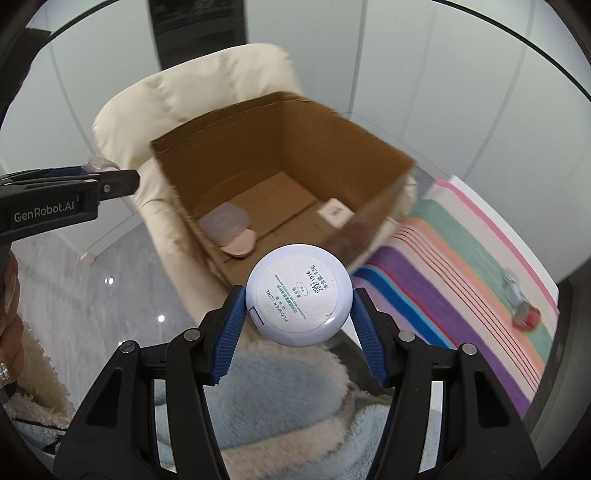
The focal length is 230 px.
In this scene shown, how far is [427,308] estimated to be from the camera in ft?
1.094

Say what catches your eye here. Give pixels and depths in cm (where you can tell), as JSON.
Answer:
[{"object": "box", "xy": [377, 174], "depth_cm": 33.6}, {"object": "small red-capped jar", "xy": [523, 314]}, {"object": "round white compact", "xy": [298, 294], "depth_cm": 11.1}, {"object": "striped cloth-covered table", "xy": [462, 259], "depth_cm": 38.3}]

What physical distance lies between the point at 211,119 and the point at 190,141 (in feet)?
0.173

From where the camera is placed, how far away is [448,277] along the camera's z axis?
1.189ft

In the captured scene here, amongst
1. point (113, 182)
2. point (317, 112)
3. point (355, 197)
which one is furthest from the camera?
point (355, 197)

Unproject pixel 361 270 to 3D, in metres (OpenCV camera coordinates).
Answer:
(0.115, 0.066, 0.391)

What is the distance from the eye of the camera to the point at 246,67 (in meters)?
0.436

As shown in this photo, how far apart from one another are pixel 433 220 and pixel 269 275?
1.476ft

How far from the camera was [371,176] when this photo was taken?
34.9 centimetres

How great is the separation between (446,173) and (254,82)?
1.149 metres

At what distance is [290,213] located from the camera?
0.481 m

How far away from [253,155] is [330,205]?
200mm

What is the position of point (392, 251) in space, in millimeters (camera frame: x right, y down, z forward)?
(178, 34, 394)

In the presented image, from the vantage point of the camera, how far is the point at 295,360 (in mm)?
218

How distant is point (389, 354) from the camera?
0.215 feet

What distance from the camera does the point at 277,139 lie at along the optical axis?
476 millimetres

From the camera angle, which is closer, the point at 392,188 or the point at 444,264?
the point at 392,188

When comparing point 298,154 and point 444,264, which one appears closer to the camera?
point 444,264
